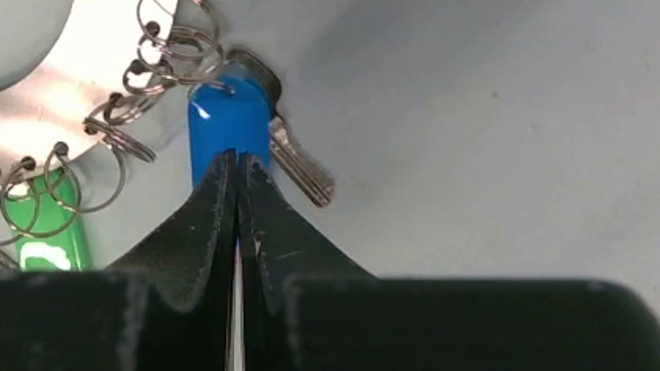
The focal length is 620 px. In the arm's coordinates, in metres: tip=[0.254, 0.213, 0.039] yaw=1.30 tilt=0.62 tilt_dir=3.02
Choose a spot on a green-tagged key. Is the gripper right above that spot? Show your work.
Green-tagged key: at (58, 252)
Going straight down, the gripper lands at: (246, 137)
Error right in the picture ≈ -0.060 m
Error up in the picture ≈ -0.043 m
Picture right, in the arm's axes = (cos(yaw), sin(yaw)) = (cos(1.30), sin(1.30)) = (0.267, 0.964)
Picture up, in the arm's axes = (-sin(yaw), cos(yaw)) = (-0.964, 0.267)
Move = error right · picture right + error up · picture up = -0.060 · (0.267, 0.964) + (-0.043) · (-0.964, 0.267) = (0.025, -0.069) m
New position = tip + move = (0.254, 0.213) + (0.025, -0.069) = (0.279, 0.144) m
Distance to move = √(0.025² + (-0.069)²) = 0.073 m
Lined up (within 0.02 m)? 0.073 ≥ 0.02, so no
